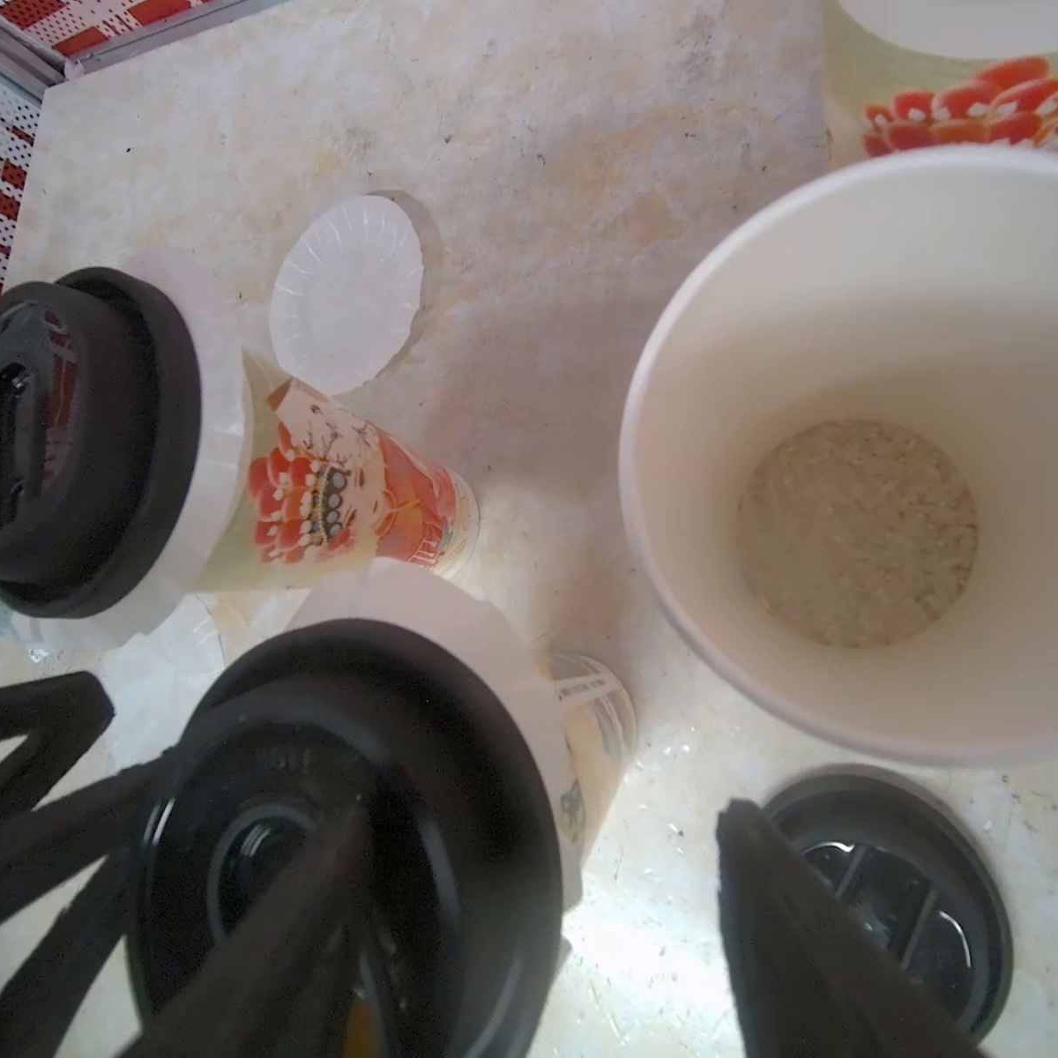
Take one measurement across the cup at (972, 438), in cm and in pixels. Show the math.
Physical span ≈ 8.6 cm
Endpoints: (972, 148), (972, 763)
Span in the image = 763 − 148 = 615 px
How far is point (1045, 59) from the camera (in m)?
0.11
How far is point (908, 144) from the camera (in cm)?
14.0
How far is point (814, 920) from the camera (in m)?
0.07
